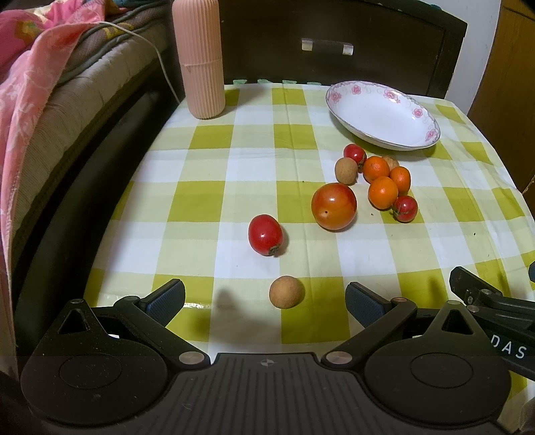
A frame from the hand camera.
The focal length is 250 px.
<question>To set a cup down right next to the reddish-orange fruit seen at [381, 192], which side of the image should it go on, right or left?</question>
<answer>right</answer>
<question>Assuming x increases rightward, does the white floral bowl seen at [378, 113] have a smaller x-coordinate than the image's centre pixel?</question>
<answer>no</answer>
<question>A lid slides in horizontally and hides the reddish-orange fruit seen at [381, 192] only after hiding the oval red tomato seen at [266, 237]. From which side of the image does it enter: left or right?</question>
<answer>left</answer>
